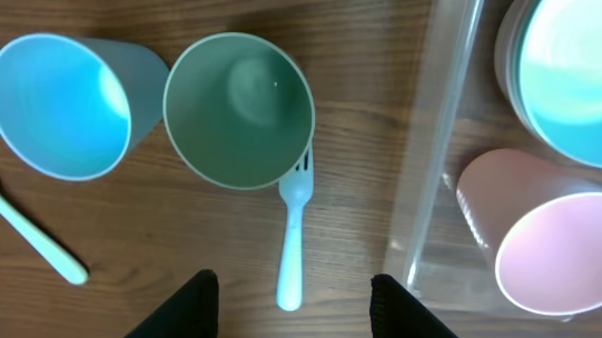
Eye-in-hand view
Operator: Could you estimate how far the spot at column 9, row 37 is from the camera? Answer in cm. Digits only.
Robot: 25
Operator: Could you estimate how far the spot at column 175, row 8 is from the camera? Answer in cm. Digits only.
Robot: 24
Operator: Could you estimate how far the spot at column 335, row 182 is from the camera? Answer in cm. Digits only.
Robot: 28
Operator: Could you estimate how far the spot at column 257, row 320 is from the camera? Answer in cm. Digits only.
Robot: 33
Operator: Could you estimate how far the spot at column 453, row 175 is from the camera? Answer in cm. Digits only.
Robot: 27
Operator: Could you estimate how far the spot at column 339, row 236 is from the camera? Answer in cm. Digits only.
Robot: 29
